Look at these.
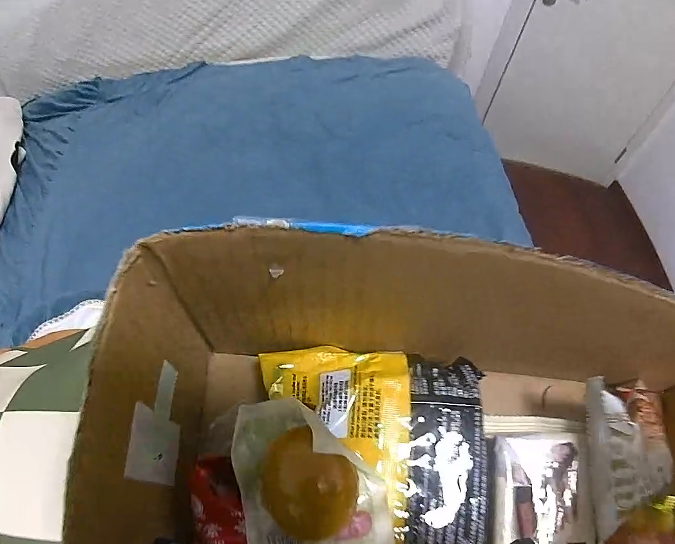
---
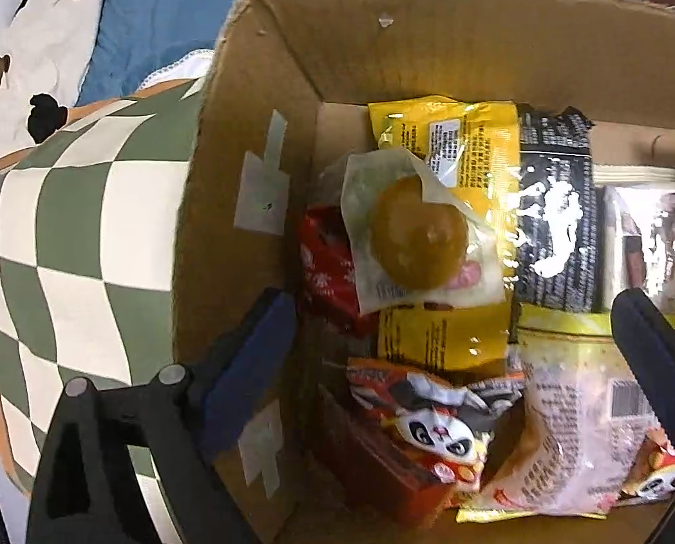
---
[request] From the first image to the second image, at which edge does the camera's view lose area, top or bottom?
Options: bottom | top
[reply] top
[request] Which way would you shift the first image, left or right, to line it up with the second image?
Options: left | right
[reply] right
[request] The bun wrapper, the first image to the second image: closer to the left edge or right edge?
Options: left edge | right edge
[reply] right edge
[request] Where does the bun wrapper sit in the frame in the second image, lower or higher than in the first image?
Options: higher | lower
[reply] higher
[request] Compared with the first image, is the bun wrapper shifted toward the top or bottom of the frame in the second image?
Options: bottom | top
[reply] top
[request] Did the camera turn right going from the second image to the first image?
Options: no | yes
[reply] yes
